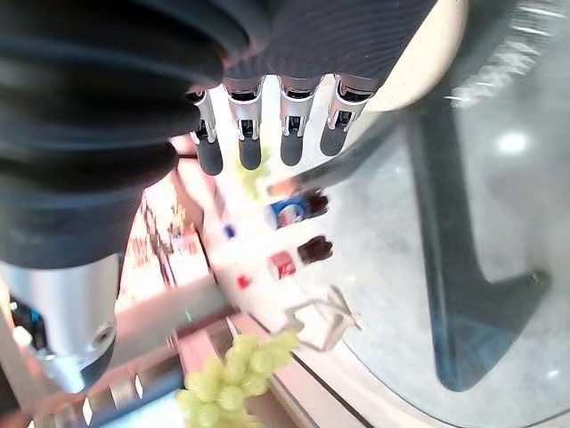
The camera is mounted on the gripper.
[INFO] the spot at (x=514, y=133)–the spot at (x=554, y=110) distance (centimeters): 3.8
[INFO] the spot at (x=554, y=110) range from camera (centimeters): 26.7
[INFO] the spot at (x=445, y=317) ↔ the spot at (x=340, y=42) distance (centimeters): 49.7
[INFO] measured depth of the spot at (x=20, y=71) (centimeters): 3.7
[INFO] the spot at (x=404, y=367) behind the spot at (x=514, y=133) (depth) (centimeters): 27.3
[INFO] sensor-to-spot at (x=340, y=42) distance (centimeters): 6.9
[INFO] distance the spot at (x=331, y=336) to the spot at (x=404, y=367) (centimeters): 15.4
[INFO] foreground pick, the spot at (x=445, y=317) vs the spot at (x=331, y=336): spot at (x=445, y=317)
